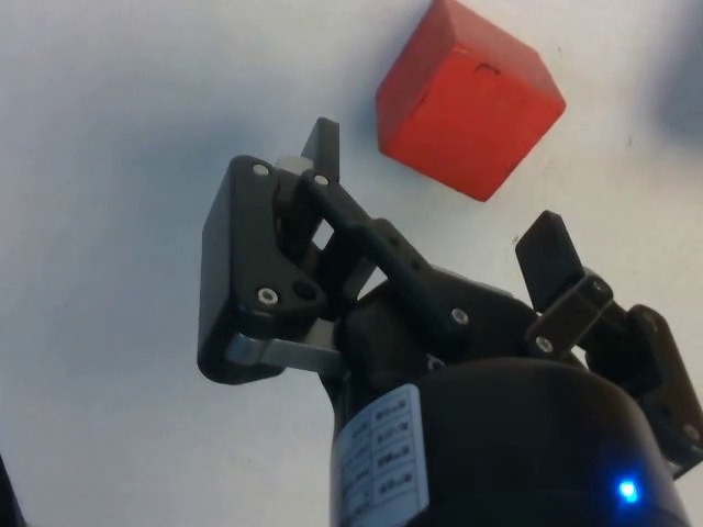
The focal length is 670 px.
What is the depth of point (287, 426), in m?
0.438
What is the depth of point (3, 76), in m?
0.282
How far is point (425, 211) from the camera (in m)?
0.330
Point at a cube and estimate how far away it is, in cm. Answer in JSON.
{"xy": [469, 99], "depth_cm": 23.4}
